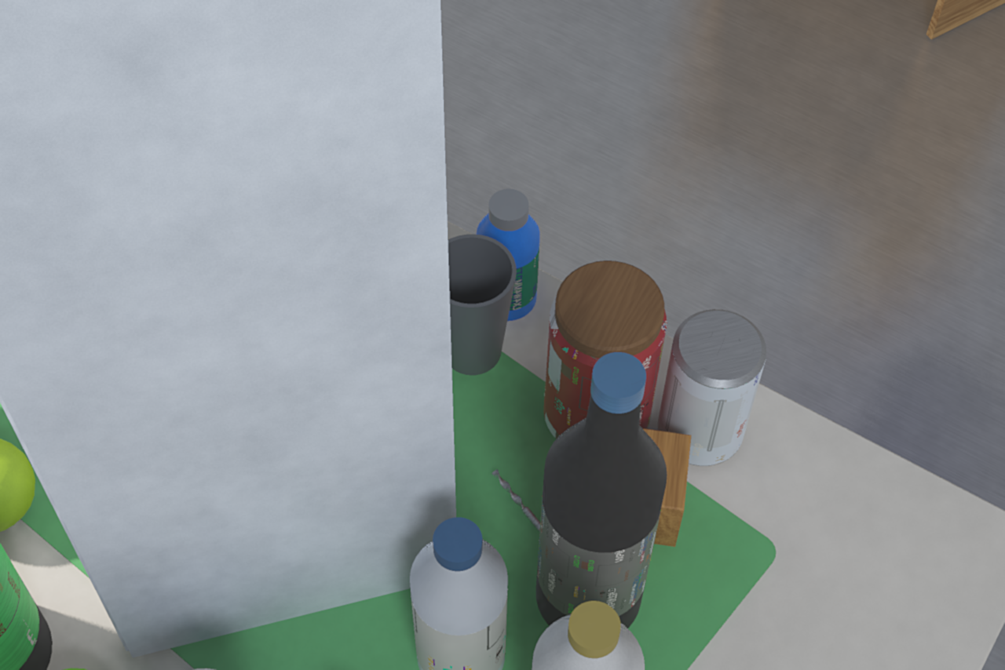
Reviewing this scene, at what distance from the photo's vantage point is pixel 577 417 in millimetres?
1141

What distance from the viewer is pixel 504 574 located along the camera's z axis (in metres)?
0.991

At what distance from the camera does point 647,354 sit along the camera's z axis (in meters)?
1.081

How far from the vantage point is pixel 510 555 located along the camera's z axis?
1.143 m

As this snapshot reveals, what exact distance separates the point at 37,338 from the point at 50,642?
1.334ft

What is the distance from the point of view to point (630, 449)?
36.33 inches

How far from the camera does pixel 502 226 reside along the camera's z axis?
1168 mm

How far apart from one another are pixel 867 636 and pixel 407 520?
1.126ft

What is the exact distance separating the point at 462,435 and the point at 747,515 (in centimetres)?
22.3

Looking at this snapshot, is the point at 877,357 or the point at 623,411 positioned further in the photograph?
the point at 877,357

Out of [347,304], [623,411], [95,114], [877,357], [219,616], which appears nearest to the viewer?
[95,114]

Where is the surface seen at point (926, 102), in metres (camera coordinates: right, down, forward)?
(0.709, -0.390, 2.630)

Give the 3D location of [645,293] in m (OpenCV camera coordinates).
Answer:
(0.099, -0.028, 1.086)

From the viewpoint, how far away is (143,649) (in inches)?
42.96

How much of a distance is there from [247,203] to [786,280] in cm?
179.3

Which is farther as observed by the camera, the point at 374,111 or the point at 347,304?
the point at 347,304

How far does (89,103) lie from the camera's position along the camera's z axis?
25.40 inches
